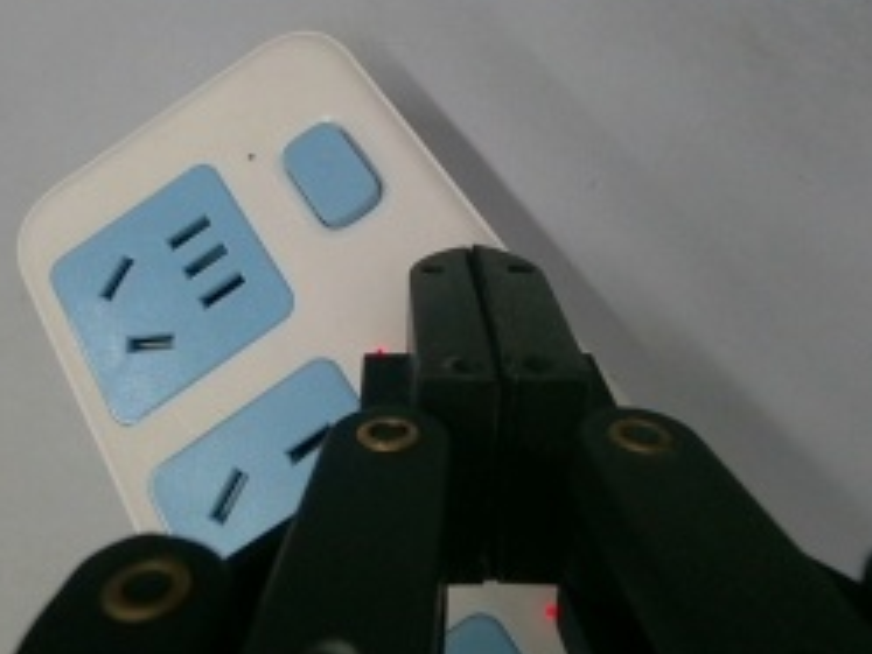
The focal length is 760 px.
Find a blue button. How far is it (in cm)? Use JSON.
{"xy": [334, 176], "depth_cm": 12.5}
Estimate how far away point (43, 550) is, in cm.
14.6
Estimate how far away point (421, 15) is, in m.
0.170
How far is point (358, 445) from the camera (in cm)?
6.9
